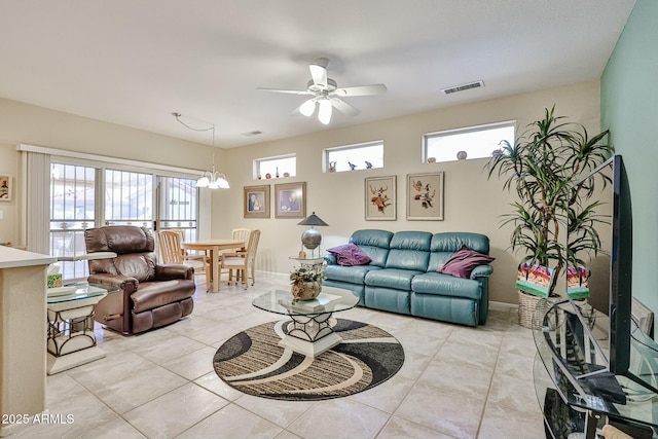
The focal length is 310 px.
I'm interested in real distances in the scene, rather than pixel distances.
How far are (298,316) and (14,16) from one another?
330 centimetres

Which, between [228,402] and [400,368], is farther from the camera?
[400,368]

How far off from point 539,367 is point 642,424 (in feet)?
2.69

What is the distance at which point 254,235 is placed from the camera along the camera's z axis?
17.5ft

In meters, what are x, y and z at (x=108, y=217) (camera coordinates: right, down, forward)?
(-3.77, -0.04, 5.31)

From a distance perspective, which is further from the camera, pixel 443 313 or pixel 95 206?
pixel 95 206

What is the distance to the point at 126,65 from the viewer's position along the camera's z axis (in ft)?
10.7

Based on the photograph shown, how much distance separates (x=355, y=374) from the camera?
7.68 ft

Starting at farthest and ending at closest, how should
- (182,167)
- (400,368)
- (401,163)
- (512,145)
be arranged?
1. (182,167)
2. (401,163)
3. (512,145)
4. (400,368)

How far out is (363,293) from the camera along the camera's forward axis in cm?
403

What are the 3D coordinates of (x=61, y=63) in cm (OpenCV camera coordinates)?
(-278, -162, 322)

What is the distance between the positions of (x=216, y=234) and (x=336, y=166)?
341 centimetres

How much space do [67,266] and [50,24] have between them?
3761 millimetres

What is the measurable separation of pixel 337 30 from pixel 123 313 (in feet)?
10.9

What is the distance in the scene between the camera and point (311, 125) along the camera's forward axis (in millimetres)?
5402

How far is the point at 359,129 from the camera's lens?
5297 millimetres

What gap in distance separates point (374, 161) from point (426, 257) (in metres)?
1.89

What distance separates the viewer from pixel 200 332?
3.21 metres

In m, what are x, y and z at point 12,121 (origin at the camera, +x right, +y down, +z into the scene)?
(-4.34, -1.34, 4.26)

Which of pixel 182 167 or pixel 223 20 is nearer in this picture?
pixel 223 20

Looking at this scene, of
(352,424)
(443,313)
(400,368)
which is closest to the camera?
(352,424)

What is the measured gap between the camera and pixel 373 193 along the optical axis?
511cm

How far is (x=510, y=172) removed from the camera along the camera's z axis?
13.2 feet
